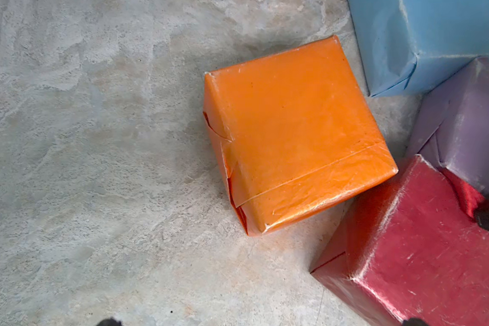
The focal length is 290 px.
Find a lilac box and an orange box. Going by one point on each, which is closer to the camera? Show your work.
Lilac box: pixel (487, 133), depth ≈ 28.2 cm
Orange box: pixel (297, 142), depth ≈ 23.5 cm
Comparison: 23.5 < 28.2
Answer: orange box
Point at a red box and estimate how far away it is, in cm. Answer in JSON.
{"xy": [407, 261], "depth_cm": 23.7}
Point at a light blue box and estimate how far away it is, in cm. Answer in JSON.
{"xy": [424, 15], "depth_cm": 30.0}
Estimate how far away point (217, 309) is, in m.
0.27
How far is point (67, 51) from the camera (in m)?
0.29
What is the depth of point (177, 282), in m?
0.27
